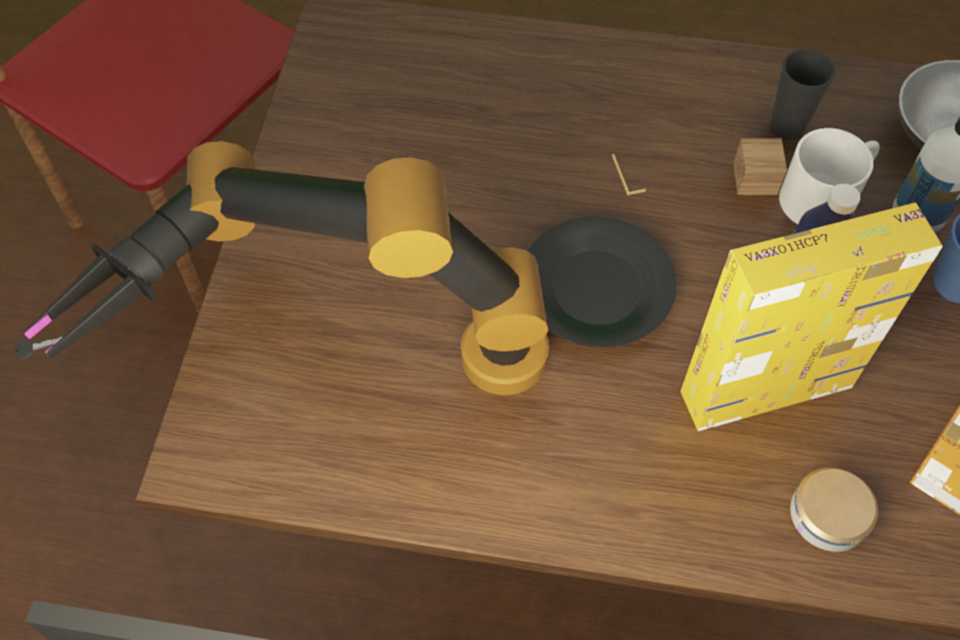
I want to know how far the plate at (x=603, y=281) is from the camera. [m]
1.34 metres
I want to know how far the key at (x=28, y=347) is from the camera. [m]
1.16 metres
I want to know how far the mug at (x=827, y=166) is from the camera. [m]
1.41 metres
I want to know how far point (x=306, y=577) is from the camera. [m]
2.02 metres
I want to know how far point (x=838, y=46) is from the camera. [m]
2.69 metres
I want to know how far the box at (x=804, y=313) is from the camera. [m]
1.06 metres
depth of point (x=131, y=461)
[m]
2.14 metres
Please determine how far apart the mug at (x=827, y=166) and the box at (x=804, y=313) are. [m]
0.42 metres
